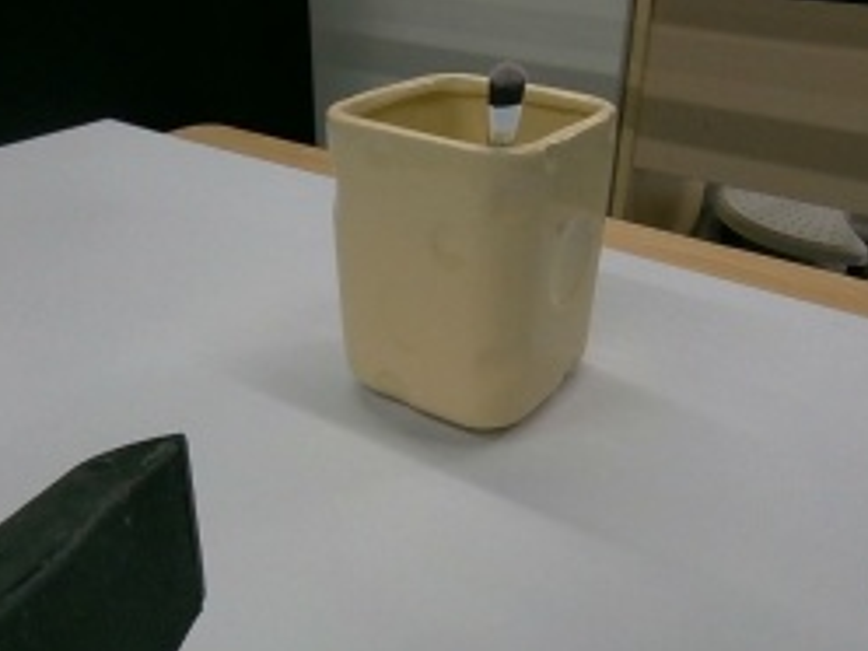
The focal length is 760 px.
**Question:** Confirm or deny: the cup located at x=470, y=253 is wider than 200 millimetres.
**Answer:** No

**Question:** What is the length of the cup located at x=470, y=253 at its widest or tallest, whichever is longer?
**Answer:** 139 millimetres

**Question:** the depth at the cup located at x=470, y=253?
**Answer:** 240 millimetres

